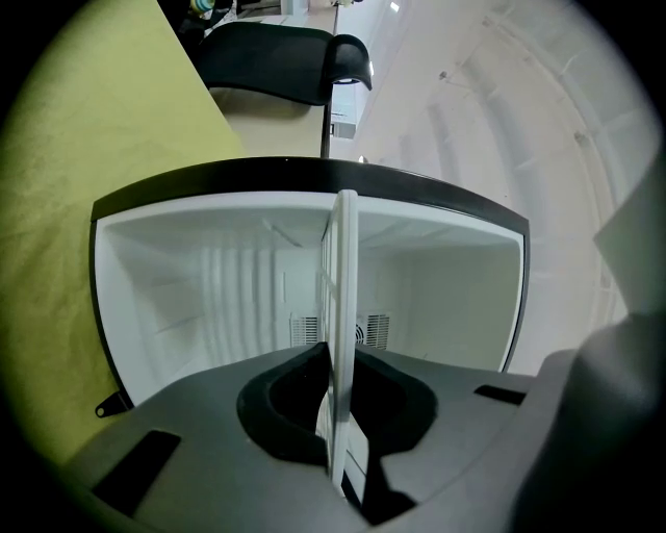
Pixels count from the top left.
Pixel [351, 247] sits 7.6 centimeters from the camera.
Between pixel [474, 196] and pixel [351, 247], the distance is 10.9 centimeters.
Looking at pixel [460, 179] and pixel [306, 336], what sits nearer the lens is pixel [306, 336].
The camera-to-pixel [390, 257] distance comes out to 30.3 centimeters.
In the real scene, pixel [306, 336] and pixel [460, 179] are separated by 320.0 centimeters, point to point.
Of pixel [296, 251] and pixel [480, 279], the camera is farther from pixel [296, 251].
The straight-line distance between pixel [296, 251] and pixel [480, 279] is 28.2 centimeters.
